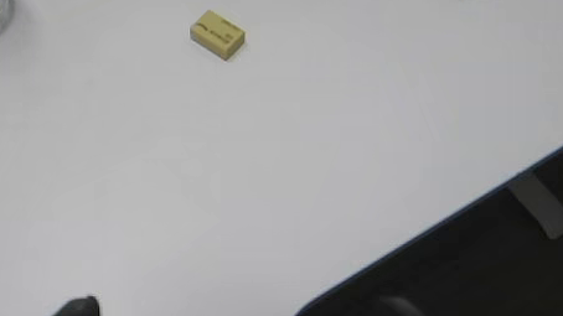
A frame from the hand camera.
The longest side of the small yellow eraser block at <213, 32> is approximately 1.3 inches.
The real-world width of the small yellow eraser block at <213, 32> is close to 0.9 inches.
The estimated depth of the small yellow eraser block at <213, 32> from the camera is 15.8 inches.
